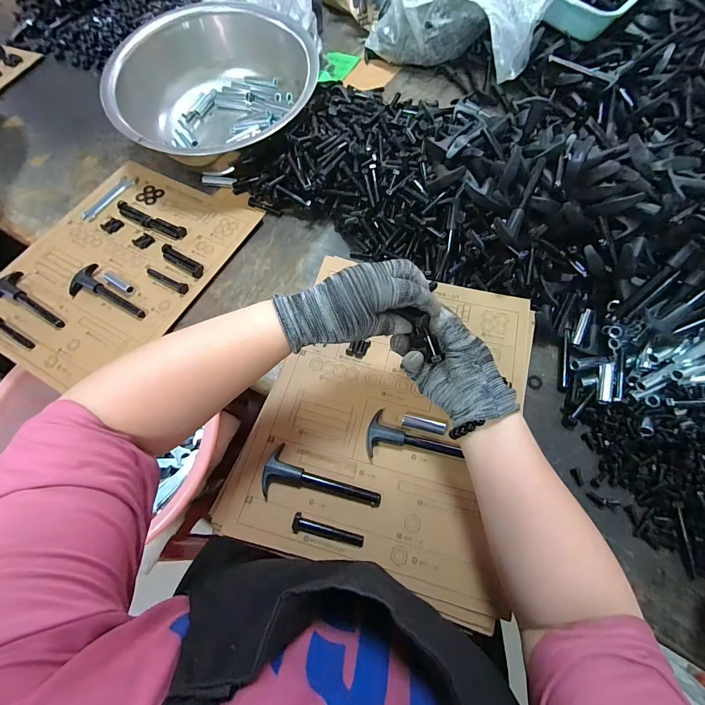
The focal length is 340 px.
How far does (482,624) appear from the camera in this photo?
32.4 cm

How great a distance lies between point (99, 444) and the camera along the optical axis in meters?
0.23

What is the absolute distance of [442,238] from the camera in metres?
0.49

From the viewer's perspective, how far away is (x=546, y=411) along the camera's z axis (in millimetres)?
444

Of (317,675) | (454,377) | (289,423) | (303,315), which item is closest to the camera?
(317,675)

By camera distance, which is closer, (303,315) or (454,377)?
(303,315)

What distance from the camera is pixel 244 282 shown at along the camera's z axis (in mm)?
526

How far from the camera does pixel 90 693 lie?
140 millimetres

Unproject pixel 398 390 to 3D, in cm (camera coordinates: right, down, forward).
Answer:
(5.9, 4.8, 42.9)

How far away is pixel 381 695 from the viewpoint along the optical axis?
20.8 cm

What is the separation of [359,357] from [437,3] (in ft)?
2.45

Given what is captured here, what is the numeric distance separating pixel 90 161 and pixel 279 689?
0.84 m

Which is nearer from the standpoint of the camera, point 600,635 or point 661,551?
point 600,635

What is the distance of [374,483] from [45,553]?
282mm

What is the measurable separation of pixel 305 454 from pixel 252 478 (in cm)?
6.3

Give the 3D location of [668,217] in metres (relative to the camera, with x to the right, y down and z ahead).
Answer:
(0.369, -0.158, 0.396)

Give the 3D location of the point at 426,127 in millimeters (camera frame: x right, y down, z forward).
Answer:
(123, -373, 563)

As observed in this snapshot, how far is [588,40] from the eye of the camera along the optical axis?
2.199 ft

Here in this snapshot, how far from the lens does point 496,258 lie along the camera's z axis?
1.574ft

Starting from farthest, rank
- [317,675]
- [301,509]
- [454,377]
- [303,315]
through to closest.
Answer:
[301,509] > [454,377] > [303,315] > [317,675]

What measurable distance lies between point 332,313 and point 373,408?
0.18 metres

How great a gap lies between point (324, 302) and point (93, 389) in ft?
0.59

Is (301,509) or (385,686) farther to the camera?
(301,509)
